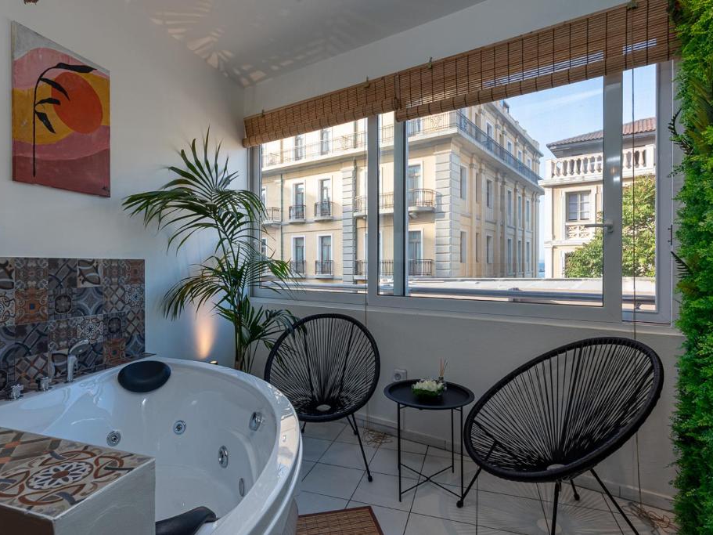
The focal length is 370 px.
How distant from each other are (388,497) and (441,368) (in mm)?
722

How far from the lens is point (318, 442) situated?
8.25 feet

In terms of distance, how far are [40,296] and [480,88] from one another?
8.84 feet

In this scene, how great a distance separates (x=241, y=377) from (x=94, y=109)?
1748mm

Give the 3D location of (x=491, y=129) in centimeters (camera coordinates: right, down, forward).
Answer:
(86, -88, 241)

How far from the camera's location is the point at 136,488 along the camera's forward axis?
2.00ft

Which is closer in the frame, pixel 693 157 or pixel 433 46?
pixel 693 157

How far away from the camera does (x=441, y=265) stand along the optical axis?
2.56 metres

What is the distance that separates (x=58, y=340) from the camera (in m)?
1.91

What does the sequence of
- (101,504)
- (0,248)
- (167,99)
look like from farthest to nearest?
(167,99) → (0,248) → (101,504)

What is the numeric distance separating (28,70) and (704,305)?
2.92 metres

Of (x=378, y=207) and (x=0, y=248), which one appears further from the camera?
(x=378, y=207)

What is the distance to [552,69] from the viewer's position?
82.7 inches

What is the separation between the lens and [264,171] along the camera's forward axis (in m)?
3.37

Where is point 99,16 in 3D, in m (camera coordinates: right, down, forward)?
(-1.52, -1.47, 2.14)

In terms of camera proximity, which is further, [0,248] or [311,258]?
[311,258]

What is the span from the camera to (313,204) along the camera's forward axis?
10.1 ft

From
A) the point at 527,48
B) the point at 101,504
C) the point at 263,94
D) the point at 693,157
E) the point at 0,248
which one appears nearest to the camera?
the point at 101,504

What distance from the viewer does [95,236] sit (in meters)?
2.13

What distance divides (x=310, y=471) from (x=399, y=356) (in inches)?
35.6

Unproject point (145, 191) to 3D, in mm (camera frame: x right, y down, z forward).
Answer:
(-1410, -508, 2439)

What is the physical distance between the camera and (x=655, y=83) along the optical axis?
1932mm

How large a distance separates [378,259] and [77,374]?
1.97 meters
